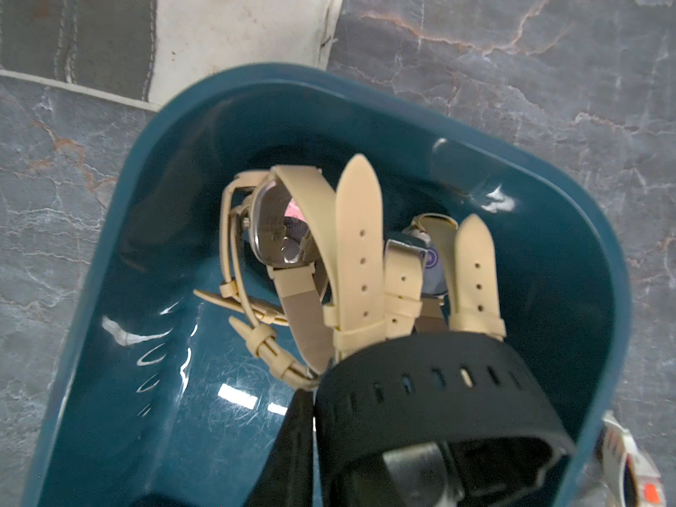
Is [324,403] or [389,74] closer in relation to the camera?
[324,403]

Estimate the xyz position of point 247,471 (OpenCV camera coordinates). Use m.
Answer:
(-0.051, 0.113, 0.157)

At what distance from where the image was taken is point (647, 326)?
0.169m

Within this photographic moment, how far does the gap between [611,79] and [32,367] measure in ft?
1.122

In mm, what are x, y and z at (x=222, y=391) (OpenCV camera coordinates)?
(-62, 69, 150)

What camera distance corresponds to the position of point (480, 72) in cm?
15.0

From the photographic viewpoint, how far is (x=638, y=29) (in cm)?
15.4

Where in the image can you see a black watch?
(416, 395)

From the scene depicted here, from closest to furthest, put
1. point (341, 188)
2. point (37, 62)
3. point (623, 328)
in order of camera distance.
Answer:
point (341, 188)
point (623, 328)
point (37, 62)

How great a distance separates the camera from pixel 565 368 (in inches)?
4.21

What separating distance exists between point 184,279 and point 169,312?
0.049ft

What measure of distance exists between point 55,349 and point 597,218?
24.7cm

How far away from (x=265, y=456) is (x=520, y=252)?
160mm

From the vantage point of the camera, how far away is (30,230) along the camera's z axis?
0.459 feet

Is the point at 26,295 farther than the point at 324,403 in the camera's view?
Yes

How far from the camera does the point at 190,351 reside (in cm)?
14.6

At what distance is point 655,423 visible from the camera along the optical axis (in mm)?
174

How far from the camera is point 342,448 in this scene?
64 mm
